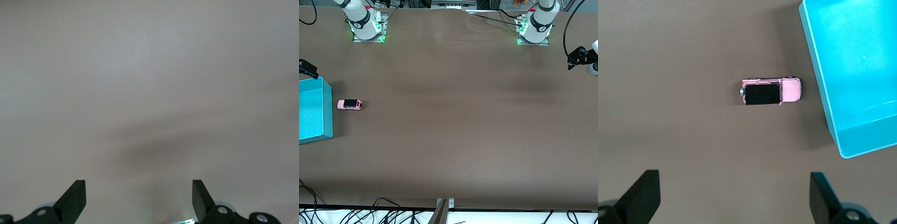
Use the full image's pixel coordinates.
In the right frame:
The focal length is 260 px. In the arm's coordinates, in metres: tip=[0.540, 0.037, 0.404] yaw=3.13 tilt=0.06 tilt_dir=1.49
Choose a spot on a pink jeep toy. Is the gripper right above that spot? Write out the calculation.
Pink jeep toy: pixel (770, 92)
Where the gripper would land: (748, 77)
Offset right in the picture: about 0.047 m
Offset up in the picture: about -0.025 m
Picture right, in the arm's axes = (cos(yaw), sin(yaw)) = (cos(3.13), sin(3.13)) = (-1.000, 0.012)
Picture up, in the arm's axes = (-sin(yaw), cos(yaw)) = (-0.012, -1.000)
Move = offset right * picture right + offset up * picture up = 0.047 * (-1.000, 0.012) + (-0.025) * (-0.012, -1.000) = (-0.047, 0.026) m
Target = tip + move = (0.540, 0.037) + (-0.047, 0.026) = (0.493, 0.063) m
Length of the move = sqrt((-0.047)^2 + 0.026^2) = 0.054 m
Lined up (within 0.02 m)? 0.054 >= 0.02, so no
